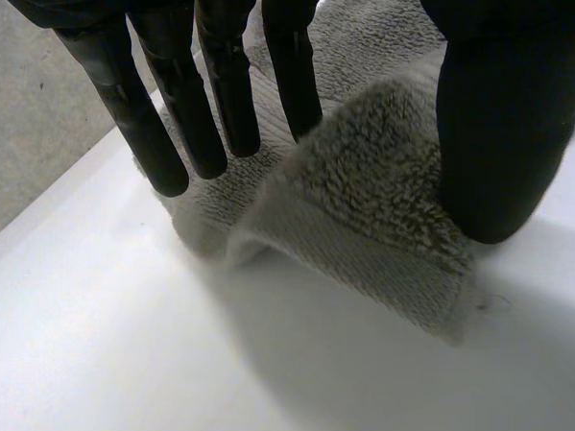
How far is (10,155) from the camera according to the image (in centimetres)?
51.3

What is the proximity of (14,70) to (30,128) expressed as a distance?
0.244ft

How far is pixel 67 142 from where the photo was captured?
21.51 inches

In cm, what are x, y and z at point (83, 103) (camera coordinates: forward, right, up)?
(54.4, -29.7, 16.4)

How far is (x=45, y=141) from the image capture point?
1.744 feet

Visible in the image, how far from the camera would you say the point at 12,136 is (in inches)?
20.06

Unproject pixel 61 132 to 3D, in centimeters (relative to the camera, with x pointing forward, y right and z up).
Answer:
(53.9, -32.6, 11.9)

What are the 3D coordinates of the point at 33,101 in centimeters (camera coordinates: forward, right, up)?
(51.1, -34.8, 15.7)

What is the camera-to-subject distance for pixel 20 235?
42.4 cm

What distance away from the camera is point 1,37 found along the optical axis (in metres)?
0.48

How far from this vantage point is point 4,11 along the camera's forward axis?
0.47 m

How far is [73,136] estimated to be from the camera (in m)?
0.55

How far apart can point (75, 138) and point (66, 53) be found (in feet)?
0.38

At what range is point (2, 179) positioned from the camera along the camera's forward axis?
20.31 inches
